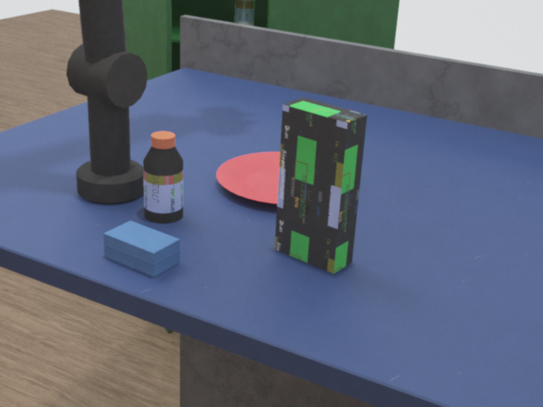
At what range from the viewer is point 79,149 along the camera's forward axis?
1243 millimetres

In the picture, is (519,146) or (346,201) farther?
(519,146)

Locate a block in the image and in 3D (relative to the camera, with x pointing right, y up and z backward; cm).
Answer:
(142, 248), at (-14.5, -5.1, -88.4)

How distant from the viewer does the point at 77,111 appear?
141.4 centimetres

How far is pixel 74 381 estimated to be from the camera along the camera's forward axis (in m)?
2.205

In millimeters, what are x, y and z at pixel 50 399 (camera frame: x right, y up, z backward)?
(-596, -531, -2128)

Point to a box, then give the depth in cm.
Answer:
(319,182), 88.9 cm

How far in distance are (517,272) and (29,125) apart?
32.86 inches

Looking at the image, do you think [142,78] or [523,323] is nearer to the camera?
[523,323]

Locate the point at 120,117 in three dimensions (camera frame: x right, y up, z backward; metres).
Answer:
(-0.198, 0.113, -1.035)

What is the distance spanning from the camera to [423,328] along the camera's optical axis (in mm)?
820

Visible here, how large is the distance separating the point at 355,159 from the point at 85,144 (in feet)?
1.819

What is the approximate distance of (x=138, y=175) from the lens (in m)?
1.071

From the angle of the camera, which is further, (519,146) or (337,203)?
(519,146)

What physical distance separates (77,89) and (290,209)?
33.2 centimetres

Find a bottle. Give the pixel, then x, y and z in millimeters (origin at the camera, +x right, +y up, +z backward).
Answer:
[163,180], at (-136, 29, -990)

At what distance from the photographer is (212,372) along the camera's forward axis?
6.593ft

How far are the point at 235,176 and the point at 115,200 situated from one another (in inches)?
7.28

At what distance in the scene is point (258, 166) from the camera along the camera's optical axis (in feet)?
3.918

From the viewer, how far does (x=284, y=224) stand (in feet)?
3.092
